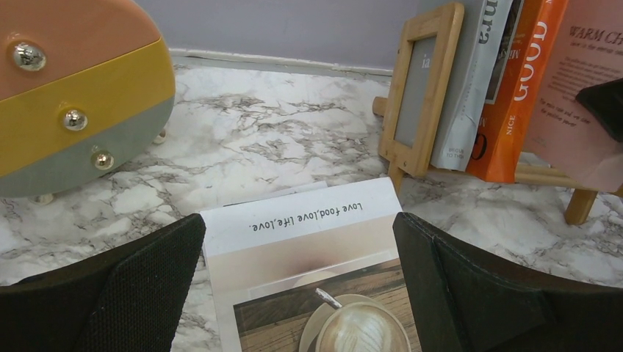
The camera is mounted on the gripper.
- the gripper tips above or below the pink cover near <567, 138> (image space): below
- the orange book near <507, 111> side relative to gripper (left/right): right
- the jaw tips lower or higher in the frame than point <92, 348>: higher
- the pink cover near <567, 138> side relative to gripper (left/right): right
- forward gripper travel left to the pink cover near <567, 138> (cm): 16.9
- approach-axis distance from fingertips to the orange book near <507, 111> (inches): 7.6
